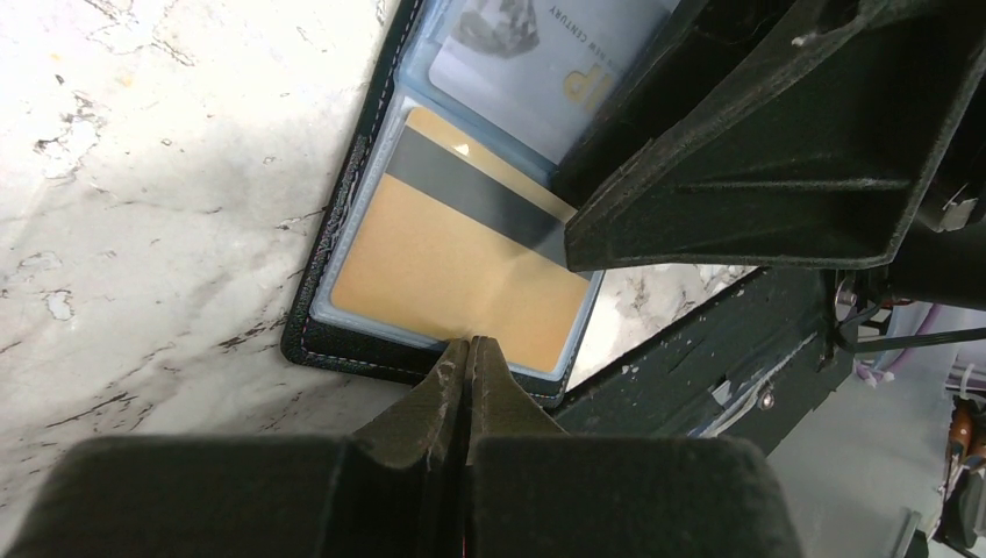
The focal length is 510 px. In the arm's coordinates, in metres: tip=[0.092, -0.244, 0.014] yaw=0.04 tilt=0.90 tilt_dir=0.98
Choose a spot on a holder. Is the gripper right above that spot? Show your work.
Holder: pixel (344, 344)
Spot straight below the gripper: (459, 342)
Offset right in the picture ≈ -0.037 m
Offset up in the picture ≈ 0.007 m
Picture right, in the arm's axes = (cos(yaw), sin(yaw)) = (cos(0.04), sin(0.04)) = (0.999, 0.040)
Picture up, in the arm's axes = (-sin(yaw), cos(yaw)) = (-0.040, 0.999)
Move = offset right × picture right + offset up × picture up = -0.037 × (0.999, 0.040) + 0.007 × (-0.040, 0.999) = (-0.037, 0.006) m
Target = tip + move = (0.092, -0.244) + (-0.037, 0.006) = (0.055, -0.238) m
Distance to move = √((-0.037)² + 0.006²) = 0.037 m
Lined up (within 0.02 m)? 0.037 ≥ 0.02, so no
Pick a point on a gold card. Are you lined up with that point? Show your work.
Gold card: pixel (454, 273)
Spot straight below the gripper: (459, 342)
Offset right in the picture ≈ -0.005 m
Offset up in the picture ≈ 0.023 m
Picture right, in the arm's axes = (cos(yaw), sin(yaw)) = (cos(0.04), sin(0.04)) = (0.999, 0.040)
Picture up, in the arm's axes = (-sin(yaw), cos(yaw)) = (-0.040, 0.999)
Move = offset right × picture right + offset up × picture up = -0.005 × (0.999, 0.040) + 0.023 × (-0.040, 0.999) = (-0.006, 0.023) m
Target = tip + move = (0.092, -0.244) + (-0.006, 0.023) = (0.086, -0.221) m
Distance to move = √((-0.006)² + 0.023²) = 0.024 m
Lined up (within 0.02 m)? 0.024 ≥ 0.02, so no
